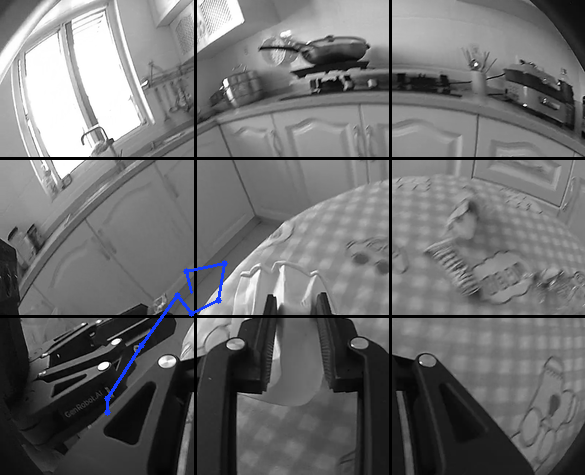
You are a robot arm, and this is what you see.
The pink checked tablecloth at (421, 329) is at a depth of 6.1 inches.
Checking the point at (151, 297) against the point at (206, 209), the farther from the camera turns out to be the point at (206, 209).
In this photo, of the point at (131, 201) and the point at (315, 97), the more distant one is the point at (131, 201).
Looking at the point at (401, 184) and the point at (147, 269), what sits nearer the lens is the point at (401, 184).
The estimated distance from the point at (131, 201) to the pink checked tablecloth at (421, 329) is 44.7 inches.
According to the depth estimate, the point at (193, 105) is 55.2 inches from the camera.
